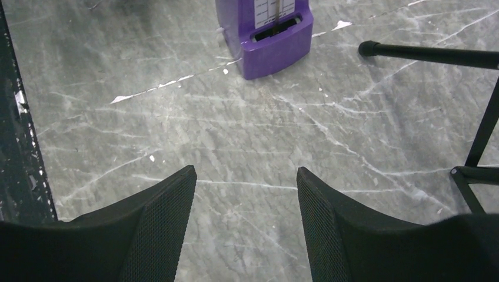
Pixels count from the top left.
Input: If this photo were printed on thin paper and viewed through the back against a light, would the tripod leg near (475, 157) appear to the right or left of the metronome near (265, 26)?
Output: left
Input: To check whether a tray fits between them, you run a ruler from the tripod leg near (475, 157) toward the metronome near (265, 26). Which way in the picture does it point, left or right?
Output: left
Input: Turn the image upside down: which of the metronome near (265, 26) or the tripod leg near (475, 157) would now appear lower?
Output: the metronome
